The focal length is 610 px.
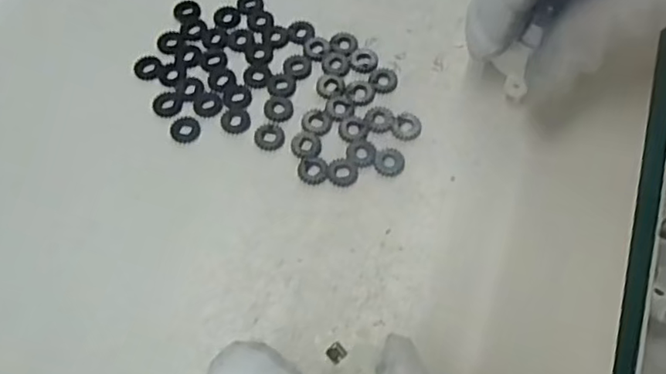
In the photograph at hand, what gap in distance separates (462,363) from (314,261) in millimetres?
56

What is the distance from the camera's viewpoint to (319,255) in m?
0.20

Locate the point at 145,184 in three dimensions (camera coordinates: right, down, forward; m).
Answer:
(-0.065, -0.001, 0.212)

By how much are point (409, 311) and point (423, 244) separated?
2.3 centimetres

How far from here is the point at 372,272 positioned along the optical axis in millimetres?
198

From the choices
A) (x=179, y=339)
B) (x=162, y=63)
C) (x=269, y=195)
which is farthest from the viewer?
(x=162, y=63)

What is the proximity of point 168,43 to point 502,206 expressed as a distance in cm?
14.1

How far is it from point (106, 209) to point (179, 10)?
0.289ft

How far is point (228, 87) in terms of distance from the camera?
0.23 metres

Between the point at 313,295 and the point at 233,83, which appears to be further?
the point at 233,83

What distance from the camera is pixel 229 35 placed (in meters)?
0.24

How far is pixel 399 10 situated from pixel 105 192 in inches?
5.23

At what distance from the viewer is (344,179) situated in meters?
0.21

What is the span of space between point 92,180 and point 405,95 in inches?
4.59

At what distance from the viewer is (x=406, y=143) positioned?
0.22m

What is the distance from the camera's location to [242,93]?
22.7 centimetres

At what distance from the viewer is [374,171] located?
214 millimetres

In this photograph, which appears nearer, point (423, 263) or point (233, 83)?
point (423, 263)

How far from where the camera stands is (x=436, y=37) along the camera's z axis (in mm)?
239

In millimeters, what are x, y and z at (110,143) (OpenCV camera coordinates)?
(-80, -16, 219)

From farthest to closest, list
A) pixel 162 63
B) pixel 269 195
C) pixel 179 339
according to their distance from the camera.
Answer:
pixel 162 63
pixel 269 195
pixel 179 339

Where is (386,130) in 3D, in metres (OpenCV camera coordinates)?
(0.019, -0.021, 0.220)

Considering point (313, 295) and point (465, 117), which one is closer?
point (313, 295)
